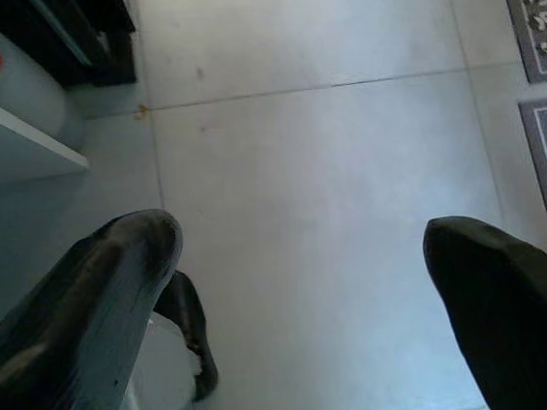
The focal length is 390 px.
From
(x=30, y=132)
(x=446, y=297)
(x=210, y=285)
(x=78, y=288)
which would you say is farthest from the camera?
(x=210, y=285)

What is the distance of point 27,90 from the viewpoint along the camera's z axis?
45.7 cm

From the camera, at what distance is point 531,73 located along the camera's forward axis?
74.0 cm

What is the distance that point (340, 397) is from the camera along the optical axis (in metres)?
0.64

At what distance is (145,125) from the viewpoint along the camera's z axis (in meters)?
0.65

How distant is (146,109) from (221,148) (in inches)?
5.57

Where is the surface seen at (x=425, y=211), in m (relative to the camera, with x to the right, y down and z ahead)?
(0.262, 0.011, 0.676)

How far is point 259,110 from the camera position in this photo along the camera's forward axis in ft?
2.18

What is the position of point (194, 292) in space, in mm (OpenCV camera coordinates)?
(-126, 139, 624)

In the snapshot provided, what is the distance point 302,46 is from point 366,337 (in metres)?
0.51

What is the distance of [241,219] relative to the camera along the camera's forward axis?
646 mm

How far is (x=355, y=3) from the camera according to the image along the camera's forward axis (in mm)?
704

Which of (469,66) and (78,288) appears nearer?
(78,288)

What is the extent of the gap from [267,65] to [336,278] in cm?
38.3

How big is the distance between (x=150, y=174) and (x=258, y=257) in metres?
0.23

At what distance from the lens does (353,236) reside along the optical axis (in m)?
0.66

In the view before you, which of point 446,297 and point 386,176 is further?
point 386,176

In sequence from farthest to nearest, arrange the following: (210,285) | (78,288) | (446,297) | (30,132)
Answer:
1. (210,285)
2. (30,132)
3. (446,297)
4. (78,288)

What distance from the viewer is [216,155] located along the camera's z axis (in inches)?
25.68

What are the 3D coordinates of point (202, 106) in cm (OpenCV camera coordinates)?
(-12.0, -16.7, 65.8)

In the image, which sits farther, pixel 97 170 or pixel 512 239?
pixel 97 170

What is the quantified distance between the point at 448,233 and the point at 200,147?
0.59m

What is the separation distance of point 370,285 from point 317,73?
1.239ft
